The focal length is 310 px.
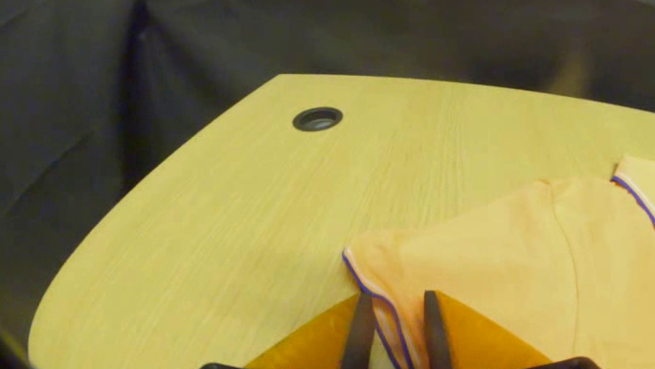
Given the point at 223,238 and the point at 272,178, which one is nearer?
the point at 223,238

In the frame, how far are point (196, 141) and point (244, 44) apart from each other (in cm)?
31.2

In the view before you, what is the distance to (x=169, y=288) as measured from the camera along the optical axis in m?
0.192

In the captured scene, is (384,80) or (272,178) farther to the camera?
(384,80)

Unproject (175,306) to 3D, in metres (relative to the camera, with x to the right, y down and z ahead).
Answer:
(-0.111, 0.096, 0.181)

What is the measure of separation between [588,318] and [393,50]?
47.3 centimetres

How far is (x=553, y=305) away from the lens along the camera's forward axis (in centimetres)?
13.3

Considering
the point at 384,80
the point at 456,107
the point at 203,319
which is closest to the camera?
the point at 203,319

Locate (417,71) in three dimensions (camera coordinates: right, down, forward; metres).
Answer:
(0.140, -0.207, 0.445)

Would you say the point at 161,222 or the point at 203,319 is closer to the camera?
the point at 203,319

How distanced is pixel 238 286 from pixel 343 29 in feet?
1.484

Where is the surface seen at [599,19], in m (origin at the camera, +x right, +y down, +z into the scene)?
(0.378, -0.271, 0.244)

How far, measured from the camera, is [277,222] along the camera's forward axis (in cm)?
22.8

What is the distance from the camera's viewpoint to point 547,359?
66mm

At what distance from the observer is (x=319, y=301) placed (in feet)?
0.566

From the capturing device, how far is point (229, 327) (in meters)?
0.166

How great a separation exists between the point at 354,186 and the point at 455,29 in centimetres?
33.3

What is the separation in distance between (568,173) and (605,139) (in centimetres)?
10.8

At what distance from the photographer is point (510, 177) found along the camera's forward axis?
224 millimetres

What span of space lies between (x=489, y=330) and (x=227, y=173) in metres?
0.253

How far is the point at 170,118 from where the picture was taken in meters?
0.717

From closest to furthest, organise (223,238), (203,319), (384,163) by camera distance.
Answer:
1. (203,319)
2. (223,238)
3. (384,163)

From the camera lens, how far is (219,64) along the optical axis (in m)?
0.576
